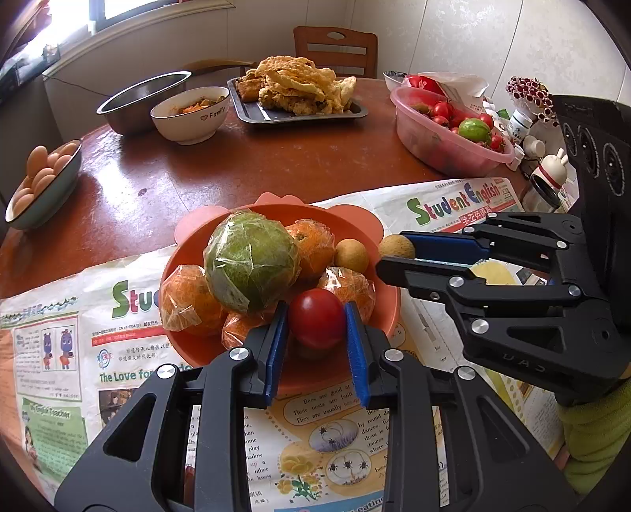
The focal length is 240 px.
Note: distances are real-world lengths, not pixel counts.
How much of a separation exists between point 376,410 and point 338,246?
0.12 meters

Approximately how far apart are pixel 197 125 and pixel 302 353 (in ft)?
0.91

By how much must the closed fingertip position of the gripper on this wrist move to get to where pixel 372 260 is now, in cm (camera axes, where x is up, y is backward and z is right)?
(2.9, -3.9, 4.1)

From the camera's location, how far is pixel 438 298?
0.346 feet

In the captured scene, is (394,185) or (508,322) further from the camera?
(394,185)

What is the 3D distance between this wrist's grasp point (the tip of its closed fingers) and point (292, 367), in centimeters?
3.6

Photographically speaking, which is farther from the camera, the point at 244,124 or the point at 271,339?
the point at 244,124

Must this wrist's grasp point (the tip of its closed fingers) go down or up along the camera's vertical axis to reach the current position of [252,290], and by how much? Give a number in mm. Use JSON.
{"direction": "up", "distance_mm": 19}

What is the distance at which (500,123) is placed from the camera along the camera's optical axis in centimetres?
35.7

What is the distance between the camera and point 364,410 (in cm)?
12.8

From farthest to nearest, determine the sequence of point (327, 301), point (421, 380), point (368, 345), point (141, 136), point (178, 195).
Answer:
point (141, 136), point (178, 195), point (327, 301), point (368, 345), point (421, 380)

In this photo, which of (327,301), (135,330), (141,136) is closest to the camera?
(327,301)

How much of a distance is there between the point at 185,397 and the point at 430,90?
501 mm

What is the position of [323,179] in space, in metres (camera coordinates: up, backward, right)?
(0.078, -0.251, 0.008)

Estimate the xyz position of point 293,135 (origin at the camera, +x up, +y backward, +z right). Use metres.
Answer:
(0.159, -0.303, -0.030)

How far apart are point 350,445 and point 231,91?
515 mm

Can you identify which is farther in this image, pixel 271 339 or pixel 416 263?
pixel 416 263

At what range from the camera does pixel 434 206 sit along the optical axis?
235 millimetres

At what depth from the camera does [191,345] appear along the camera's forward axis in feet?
0.40

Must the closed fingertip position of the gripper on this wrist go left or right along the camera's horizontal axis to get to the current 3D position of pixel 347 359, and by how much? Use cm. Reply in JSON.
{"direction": "right", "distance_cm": 1.9}

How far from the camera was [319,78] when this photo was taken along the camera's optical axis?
307 millimetres

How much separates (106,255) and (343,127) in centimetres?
34.9

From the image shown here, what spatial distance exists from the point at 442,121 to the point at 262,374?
385 mm

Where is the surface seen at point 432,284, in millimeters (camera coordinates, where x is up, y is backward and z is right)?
(-16, -107, 56)

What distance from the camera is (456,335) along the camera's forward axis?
0.530ft

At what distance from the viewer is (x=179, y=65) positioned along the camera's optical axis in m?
0.69

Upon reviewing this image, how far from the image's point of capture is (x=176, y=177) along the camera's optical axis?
237mm
